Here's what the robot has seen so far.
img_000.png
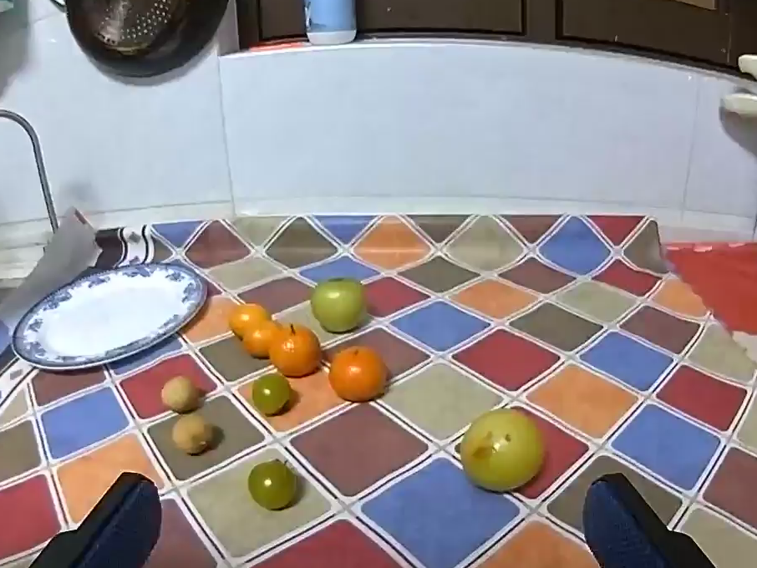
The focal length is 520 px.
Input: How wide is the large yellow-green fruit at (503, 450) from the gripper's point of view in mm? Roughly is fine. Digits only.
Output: 49
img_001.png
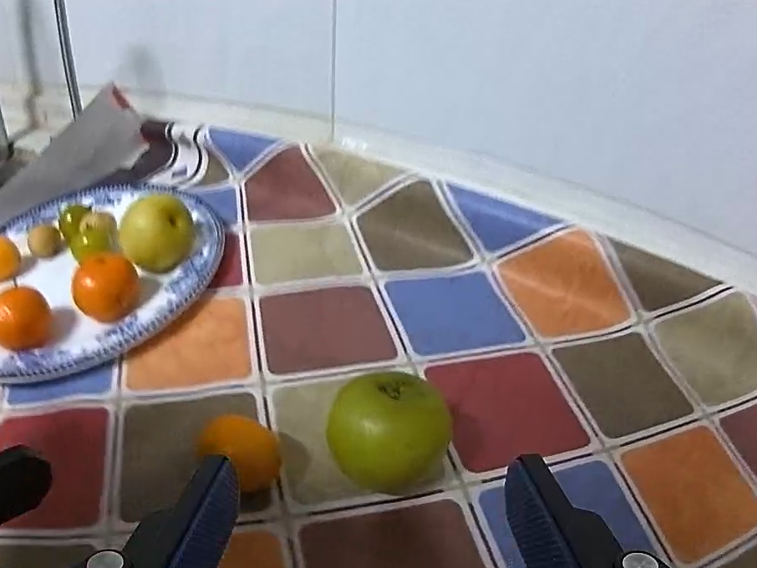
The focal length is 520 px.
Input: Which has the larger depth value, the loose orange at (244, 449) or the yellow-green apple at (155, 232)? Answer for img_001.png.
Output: yellow-green apple
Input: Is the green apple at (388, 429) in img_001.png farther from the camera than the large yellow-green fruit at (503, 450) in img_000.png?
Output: no
